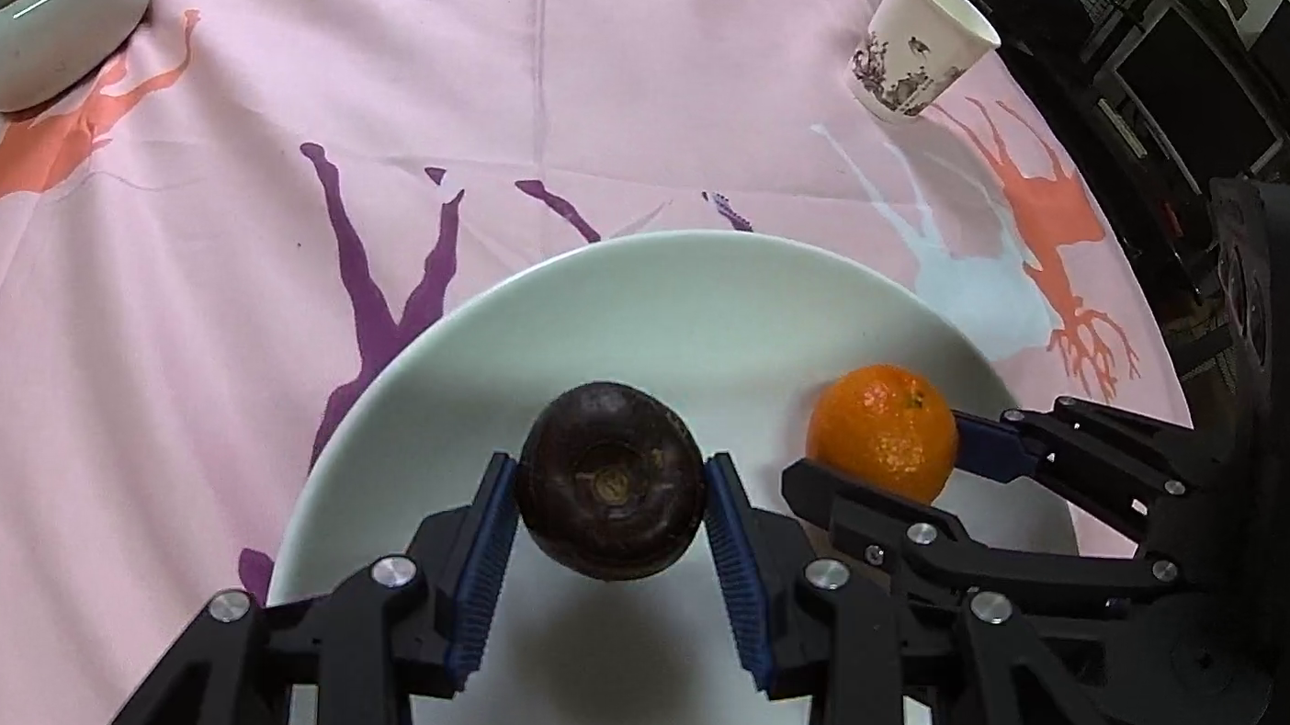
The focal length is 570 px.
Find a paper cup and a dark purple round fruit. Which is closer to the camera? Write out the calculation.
Paper cup: pixel (928, 35), depth ≈ 23.4 cm
Dark purple round fruit: pixel (611, 479), depth ≈ 11.0 cm
Depths: 11.0 < 23.4
Closer: dark purple round fruit
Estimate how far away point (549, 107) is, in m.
0.23
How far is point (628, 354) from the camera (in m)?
0.16
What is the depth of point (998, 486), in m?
0.17
